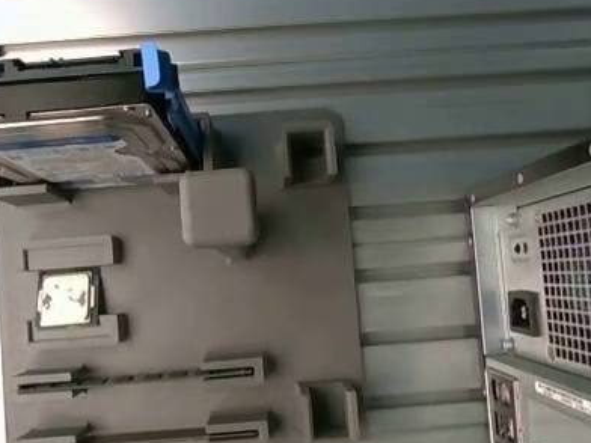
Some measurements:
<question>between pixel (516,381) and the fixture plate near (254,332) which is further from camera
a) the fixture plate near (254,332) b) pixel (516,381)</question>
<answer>a)</answer>
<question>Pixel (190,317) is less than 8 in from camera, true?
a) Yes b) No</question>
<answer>b)</answer>
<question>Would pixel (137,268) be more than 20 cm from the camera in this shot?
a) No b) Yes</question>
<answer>b)</answer>
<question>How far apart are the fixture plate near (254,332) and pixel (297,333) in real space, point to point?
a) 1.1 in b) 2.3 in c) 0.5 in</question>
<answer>a)</answer>
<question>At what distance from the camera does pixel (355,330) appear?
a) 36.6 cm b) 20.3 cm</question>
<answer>a)</answer>
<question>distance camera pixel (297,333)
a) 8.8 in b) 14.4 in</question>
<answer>b)</answer>
